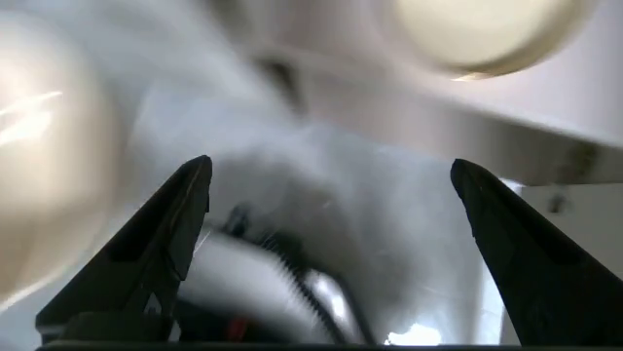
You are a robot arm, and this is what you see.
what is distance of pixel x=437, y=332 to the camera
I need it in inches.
25.6
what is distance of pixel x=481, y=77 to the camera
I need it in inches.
10.7
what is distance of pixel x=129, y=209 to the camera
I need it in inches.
31.7
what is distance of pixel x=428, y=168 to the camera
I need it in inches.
26.6
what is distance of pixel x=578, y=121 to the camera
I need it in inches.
10.5
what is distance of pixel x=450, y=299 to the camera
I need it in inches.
25.6
